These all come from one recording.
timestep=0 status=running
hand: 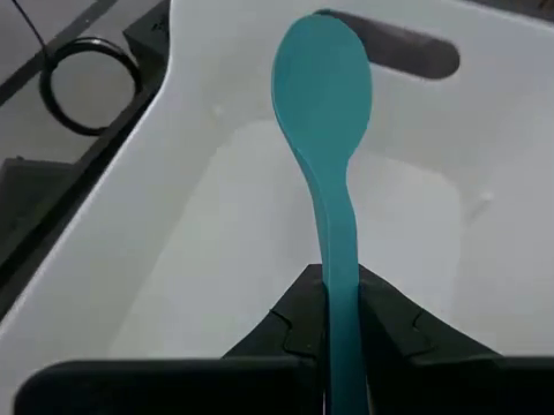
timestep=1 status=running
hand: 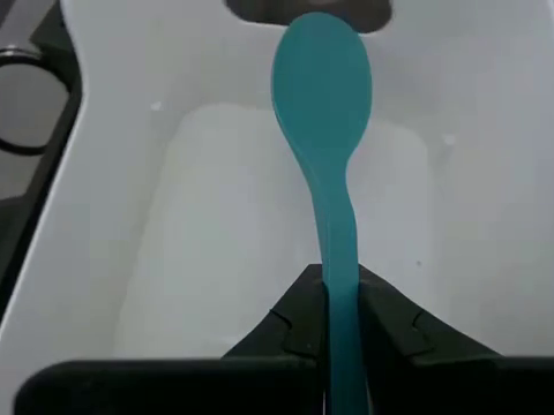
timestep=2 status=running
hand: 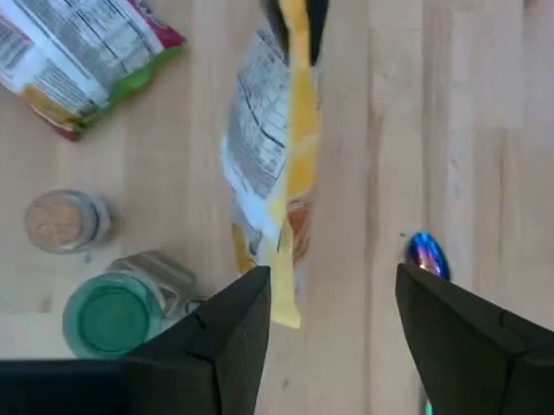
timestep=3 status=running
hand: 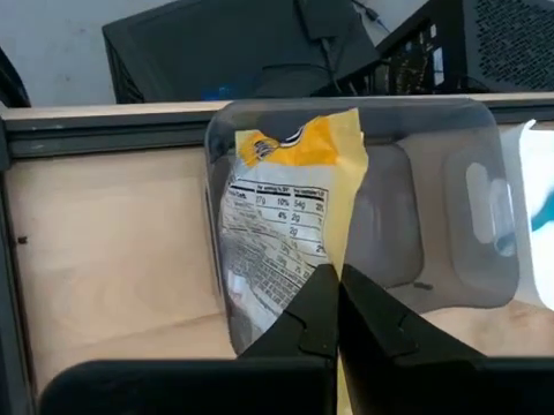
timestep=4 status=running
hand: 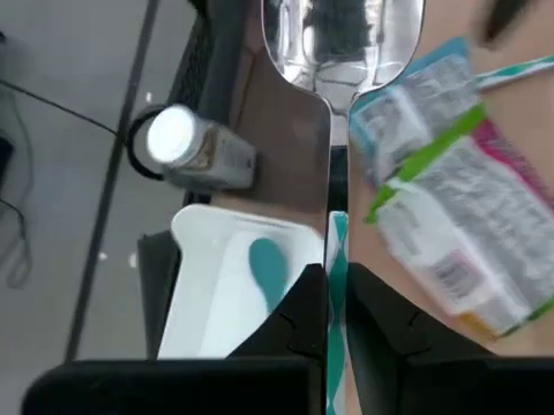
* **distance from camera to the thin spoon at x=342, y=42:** 10.8 cm
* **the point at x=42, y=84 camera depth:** 211.6 cm
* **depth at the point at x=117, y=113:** 181.3 cm
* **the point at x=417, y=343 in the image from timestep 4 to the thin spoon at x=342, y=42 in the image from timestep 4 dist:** 8.5 cm
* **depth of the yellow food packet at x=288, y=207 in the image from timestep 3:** 11.9 cm
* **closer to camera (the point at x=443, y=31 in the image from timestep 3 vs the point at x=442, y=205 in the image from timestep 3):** the point at x=442, y=205 in the image from timestep 3
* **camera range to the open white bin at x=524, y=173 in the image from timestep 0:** 13.6 cm
